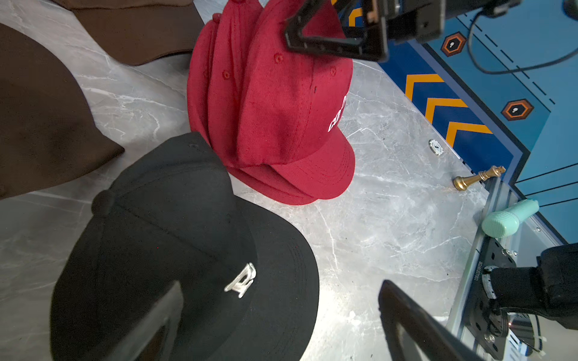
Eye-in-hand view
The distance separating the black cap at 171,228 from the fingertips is 82 mm.
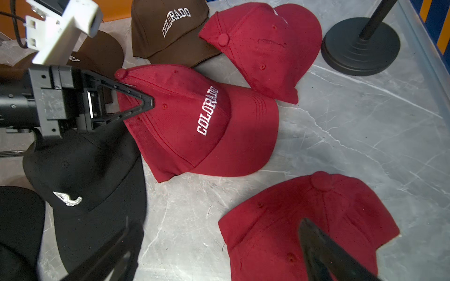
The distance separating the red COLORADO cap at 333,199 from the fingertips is 96 mm.
